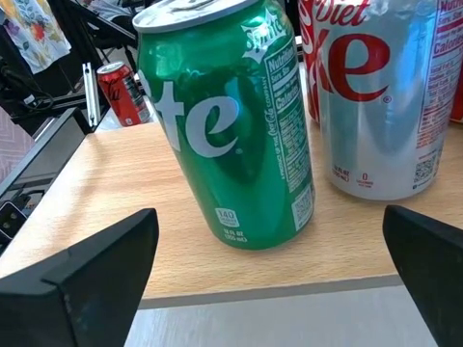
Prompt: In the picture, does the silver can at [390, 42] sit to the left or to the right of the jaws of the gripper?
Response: Right

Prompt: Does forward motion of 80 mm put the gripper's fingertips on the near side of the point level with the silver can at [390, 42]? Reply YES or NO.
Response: NO

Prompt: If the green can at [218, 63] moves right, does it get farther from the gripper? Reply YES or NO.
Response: NO

